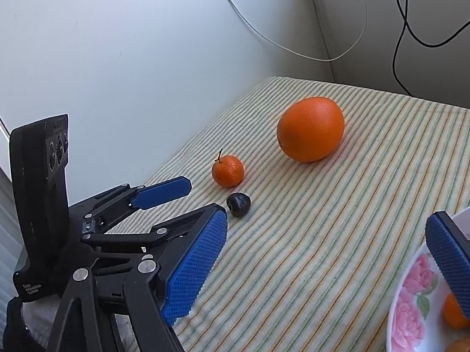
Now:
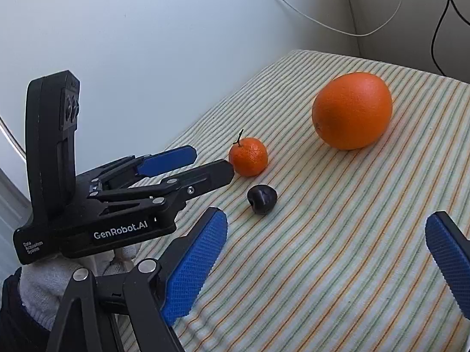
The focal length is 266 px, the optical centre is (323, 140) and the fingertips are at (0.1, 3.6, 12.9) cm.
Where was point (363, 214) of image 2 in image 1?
[318, 212]
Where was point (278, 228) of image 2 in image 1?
[251, 227]
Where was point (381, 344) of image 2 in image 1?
[329, 314]
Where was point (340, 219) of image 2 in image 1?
[300, 217]
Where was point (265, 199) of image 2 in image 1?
[240, 204]
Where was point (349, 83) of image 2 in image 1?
[304, 107]
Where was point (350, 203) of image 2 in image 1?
[308, 204]
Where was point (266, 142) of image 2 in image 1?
[242, 159]
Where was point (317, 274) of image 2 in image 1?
[280, 260]
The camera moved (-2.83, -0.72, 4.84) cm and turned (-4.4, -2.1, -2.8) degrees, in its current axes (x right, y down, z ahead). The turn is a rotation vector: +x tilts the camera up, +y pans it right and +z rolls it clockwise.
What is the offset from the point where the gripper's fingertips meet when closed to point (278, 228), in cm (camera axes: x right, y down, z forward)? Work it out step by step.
Same point in image 1: (251, 227)
Lens distortion: too large to triangulate
Depth ≈ 19.6 cm
Right of the camera ≈ -3.5 cm
Down from the camera ≈ 6.9 cm
From the fingertips = (right, down, depth) - fingertips = (-3.5, 6.9, 19.6) - (0.1, 3.6, 12.9) = (-3.6, 3.3, 6.7) cm
Between the fingers? no
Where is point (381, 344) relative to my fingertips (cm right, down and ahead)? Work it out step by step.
Same point in image 1: (329, 314)
Lens distortion: too large to triangulate
Depth ≈ 11.6 cm
Right of the camera ≈ 3.4 cm
Down from the camera ≈ 11.7 cm
From the fingertips = (right, down, depth) - fingertips = (3.4, 11.7, 11.6) - (0.1, 3.6, 12.9) = (3.3, 8.1, -1.3) cm
Between the fingers? no
